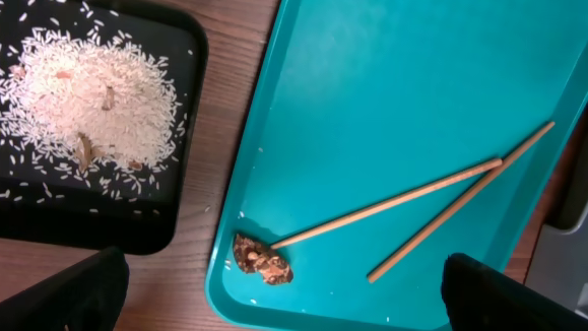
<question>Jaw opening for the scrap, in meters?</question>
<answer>It measures about 0.024 meters.</answer>
